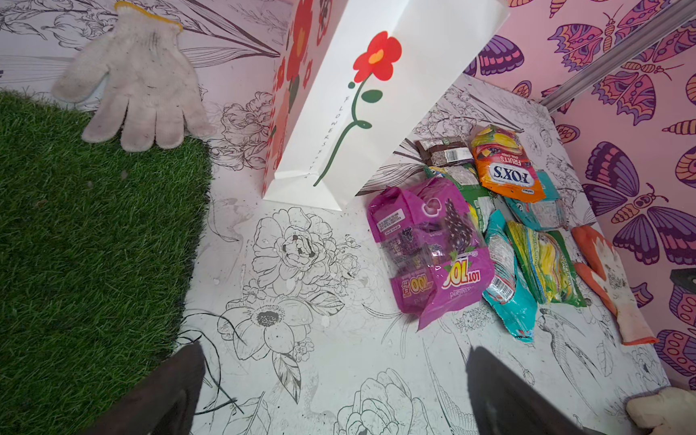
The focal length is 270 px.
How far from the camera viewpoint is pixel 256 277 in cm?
30.4

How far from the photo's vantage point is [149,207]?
0.269 m

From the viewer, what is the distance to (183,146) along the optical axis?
305 millimetres

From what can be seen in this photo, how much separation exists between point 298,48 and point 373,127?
0.119 metres

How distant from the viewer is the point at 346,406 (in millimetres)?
299

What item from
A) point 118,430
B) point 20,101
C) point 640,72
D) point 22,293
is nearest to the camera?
point 118,430

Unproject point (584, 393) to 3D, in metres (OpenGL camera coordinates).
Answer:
(0.375, -0.261, -0.465)

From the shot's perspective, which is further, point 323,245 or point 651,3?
point 651,3

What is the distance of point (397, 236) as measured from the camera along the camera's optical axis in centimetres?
36.5

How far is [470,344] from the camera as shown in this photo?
0.404m

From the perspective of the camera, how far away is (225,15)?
0.416m

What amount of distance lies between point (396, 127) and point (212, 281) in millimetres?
236

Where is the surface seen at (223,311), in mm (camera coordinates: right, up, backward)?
(-130, -90, -278)

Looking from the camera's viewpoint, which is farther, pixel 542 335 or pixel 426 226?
pixel 542 335

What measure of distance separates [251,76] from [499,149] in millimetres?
466

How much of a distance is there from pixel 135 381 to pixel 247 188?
0.671ft

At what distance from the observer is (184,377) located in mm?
83

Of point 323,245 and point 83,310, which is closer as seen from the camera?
point 83,310

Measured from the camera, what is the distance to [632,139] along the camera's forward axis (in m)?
0.694

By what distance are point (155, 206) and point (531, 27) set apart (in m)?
0.827

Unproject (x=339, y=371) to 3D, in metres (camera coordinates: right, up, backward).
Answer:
(-0.010, -0.160, -0.308)

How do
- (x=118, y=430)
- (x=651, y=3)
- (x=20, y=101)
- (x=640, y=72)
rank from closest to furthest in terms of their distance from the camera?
(x=118, y=430)
(x=20, y=101)
(x=651, y=3)
(x=640, y=72)

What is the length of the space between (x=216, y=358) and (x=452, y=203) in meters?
0.337
